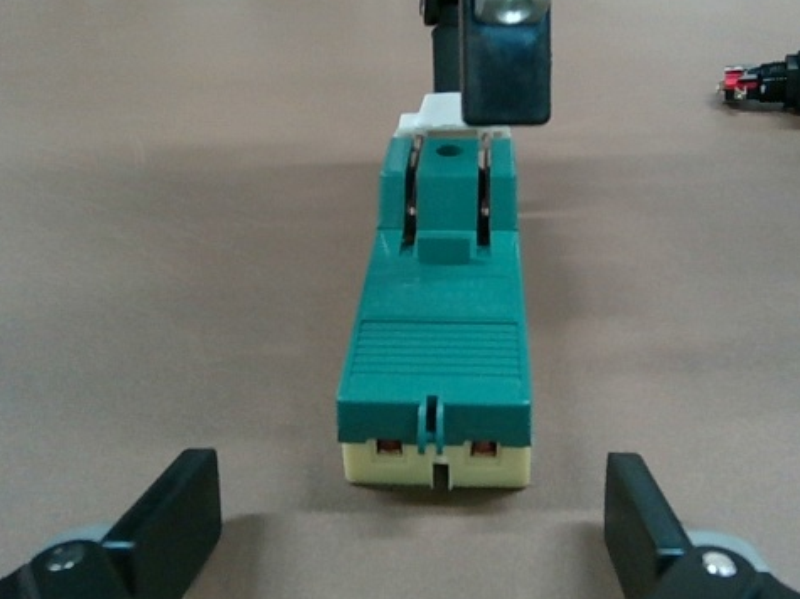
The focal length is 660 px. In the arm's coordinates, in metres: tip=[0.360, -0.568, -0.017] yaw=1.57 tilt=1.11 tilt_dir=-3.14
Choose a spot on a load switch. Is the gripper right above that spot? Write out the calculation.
Load switch: pixel (438, 322)
Going straight down, the gripper lands at: (410, 491)
Offset right in the picture: about 0.008 m
Offset up in the picture: about 0.021 m
Picture right, in the arm's axes = (cos(yaw), sin(yaw)) = (cos(1.57), sin(1.57)) = (0.001, 1.000)
Picture up, in the arm's axes = (-sin(yaw), cos(yaw)) = (-1.000, 0.001)
Move = offset right * picture right + offset up * picture up = 0.008 * (0.001, 1.000) + 0.021 * (-1.000, 0.001) = (-0.021, 0.008) m
Goal = tip + move = (0.360, -0.568) + (-0.021, 0.008) = (0.339, -0.560) m
Length of the move = sqrt((-0.021)^2 + 0.008^2) = 0.022 m
Lined up (within 0.02 m)? 0.022 >= 0.02, so no
